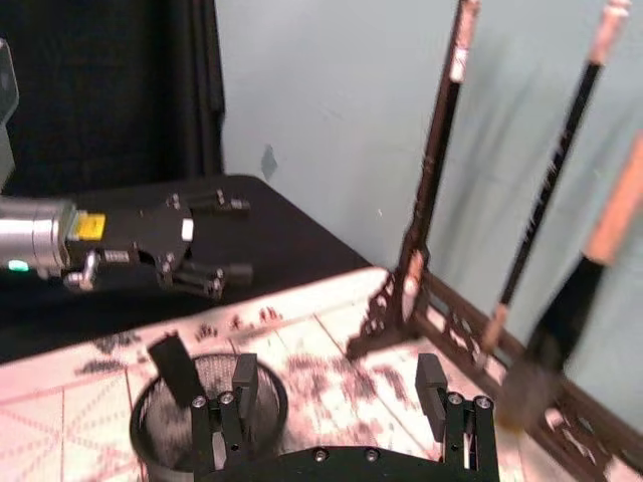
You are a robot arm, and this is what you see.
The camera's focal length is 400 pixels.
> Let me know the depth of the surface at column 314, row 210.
Approx. 70.8cm.
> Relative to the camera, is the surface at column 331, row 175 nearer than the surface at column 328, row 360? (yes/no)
No.
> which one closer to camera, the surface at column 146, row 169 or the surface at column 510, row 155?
The surface at column 510, row 155.
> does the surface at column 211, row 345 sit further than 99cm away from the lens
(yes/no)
No.
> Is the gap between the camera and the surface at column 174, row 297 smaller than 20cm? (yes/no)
No.
